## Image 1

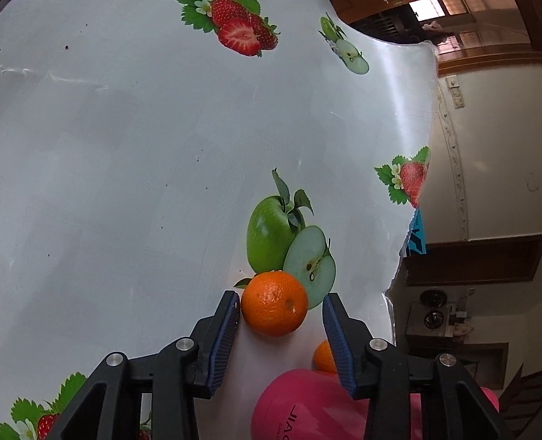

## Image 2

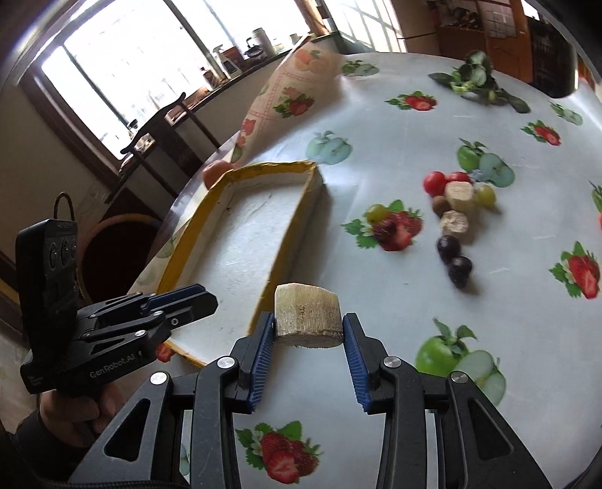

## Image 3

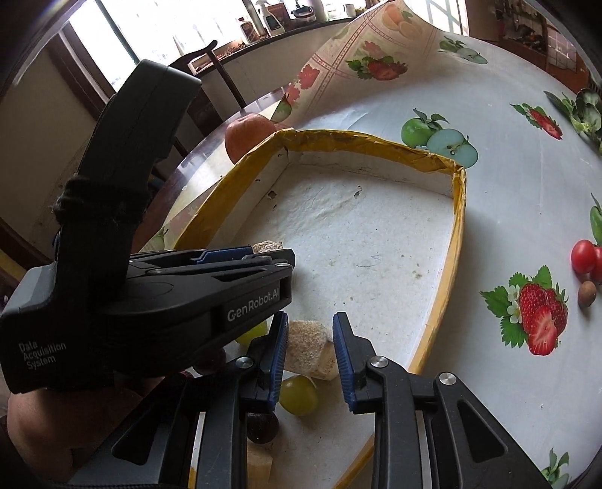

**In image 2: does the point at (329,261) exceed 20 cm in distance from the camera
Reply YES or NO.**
YES

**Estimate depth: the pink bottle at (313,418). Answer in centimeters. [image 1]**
Estimated at 9 cm.

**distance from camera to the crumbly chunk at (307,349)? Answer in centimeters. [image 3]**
About 12 cm from the camera.

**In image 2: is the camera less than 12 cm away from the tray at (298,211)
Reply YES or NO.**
NO

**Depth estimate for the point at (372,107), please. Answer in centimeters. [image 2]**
Its depth is about 34 cm.

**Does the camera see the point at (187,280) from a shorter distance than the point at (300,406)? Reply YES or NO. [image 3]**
YES

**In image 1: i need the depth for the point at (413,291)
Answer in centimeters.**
Estimated at 298 cm.

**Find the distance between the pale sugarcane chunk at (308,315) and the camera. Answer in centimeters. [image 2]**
Around 11 cm.

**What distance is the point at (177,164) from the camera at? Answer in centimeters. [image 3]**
That's 95 cm.

